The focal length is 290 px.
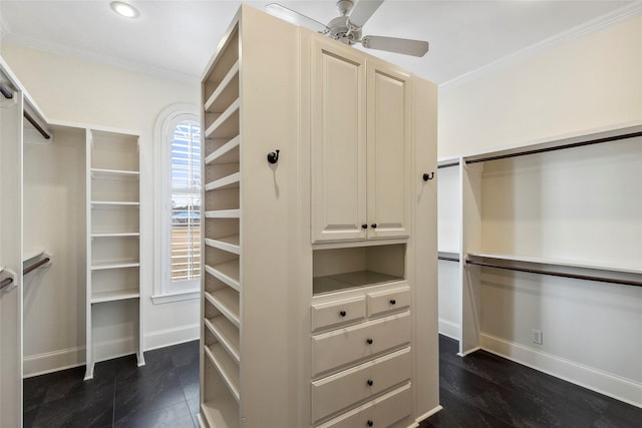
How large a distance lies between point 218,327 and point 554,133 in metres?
3.25

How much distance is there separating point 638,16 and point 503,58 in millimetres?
935

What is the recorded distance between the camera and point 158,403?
220 centimetres

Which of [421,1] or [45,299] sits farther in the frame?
[45,299]

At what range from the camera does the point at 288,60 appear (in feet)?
4.74

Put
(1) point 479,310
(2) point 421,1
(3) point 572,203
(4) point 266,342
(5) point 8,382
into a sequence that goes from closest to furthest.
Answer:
(4) point 266,342, (5) point 8,382, (2) point 421,1, (3) point 572,203, (1) point 479,310

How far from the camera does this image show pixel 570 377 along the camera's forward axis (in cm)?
250

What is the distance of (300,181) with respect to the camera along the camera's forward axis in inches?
58.3

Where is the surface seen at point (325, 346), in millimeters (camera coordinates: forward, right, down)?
(1553, 24, 712)

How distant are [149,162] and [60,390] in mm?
2122

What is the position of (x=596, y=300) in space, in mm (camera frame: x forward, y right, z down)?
(2396, 2286, 716)

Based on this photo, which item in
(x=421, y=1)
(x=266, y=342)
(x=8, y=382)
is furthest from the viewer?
(x=421, y=1)

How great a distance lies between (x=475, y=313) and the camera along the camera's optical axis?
312cm

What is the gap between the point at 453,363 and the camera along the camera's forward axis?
2818 millimetres

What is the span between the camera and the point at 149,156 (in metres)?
3.06

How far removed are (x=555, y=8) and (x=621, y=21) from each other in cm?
56

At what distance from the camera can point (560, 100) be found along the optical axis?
2.62 meters

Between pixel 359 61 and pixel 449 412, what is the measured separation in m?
2.49

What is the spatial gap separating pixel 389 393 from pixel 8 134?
274 centimetres

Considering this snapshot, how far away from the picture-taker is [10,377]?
5.42ft

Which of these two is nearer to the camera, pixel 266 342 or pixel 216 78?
pixel 266 342

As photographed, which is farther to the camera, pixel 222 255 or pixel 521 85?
pixel 521 85

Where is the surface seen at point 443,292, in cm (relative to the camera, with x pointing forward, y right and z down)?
(356, 152, 97)
